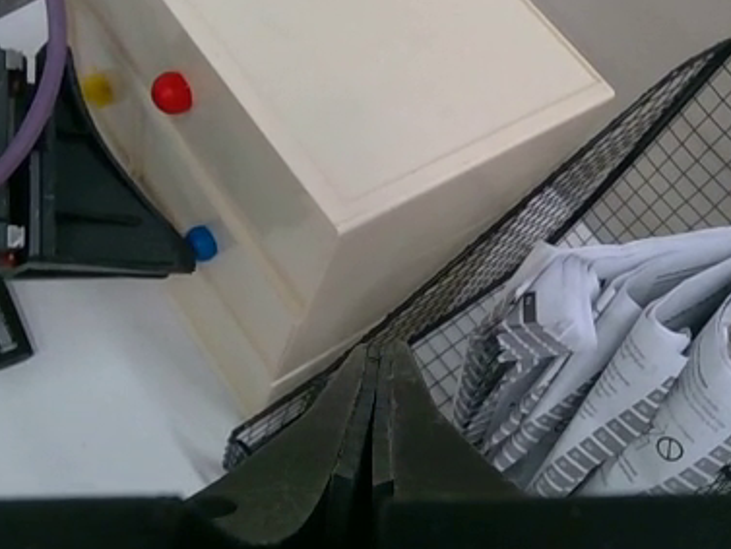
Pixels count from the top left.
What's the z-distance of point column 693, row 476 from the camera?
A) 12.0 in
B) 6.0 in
A
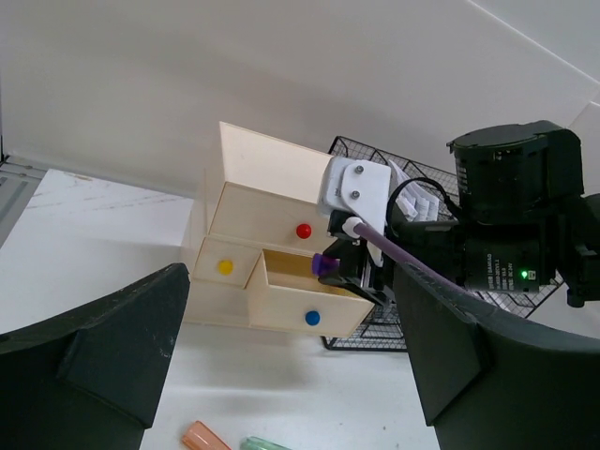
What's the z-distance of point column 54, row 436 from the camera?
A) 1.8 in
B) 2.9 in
B
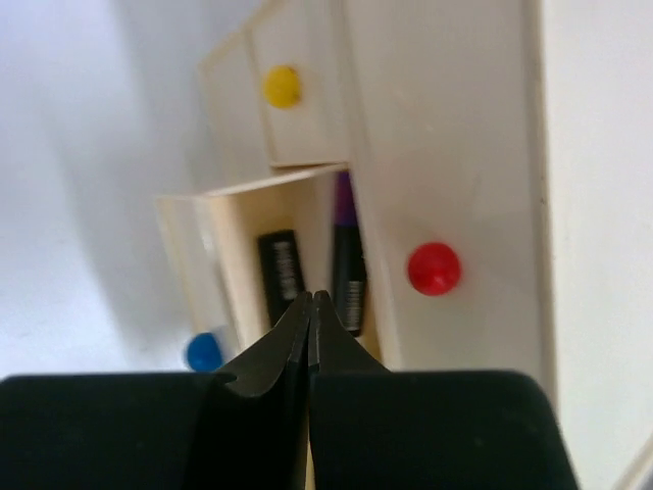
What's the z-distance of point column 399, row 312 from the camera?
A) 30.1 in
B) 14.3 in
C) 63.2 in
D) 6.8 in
D
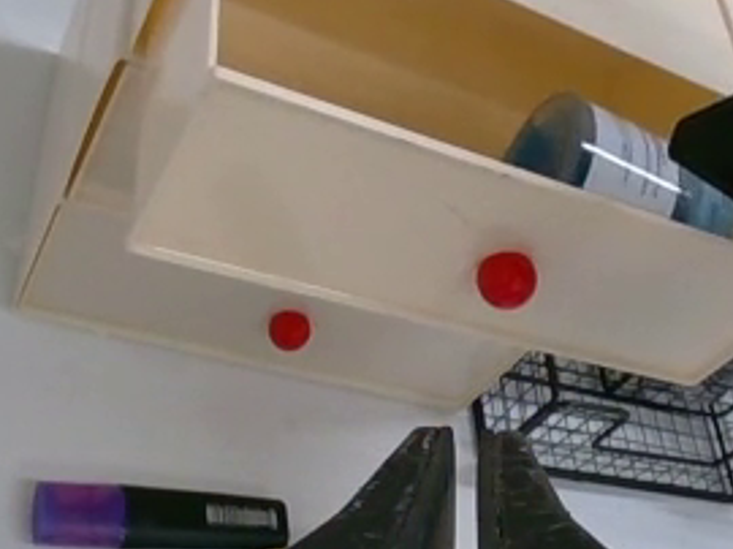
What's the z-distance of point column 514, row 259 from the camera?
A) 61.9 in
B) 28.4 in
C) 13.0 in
C
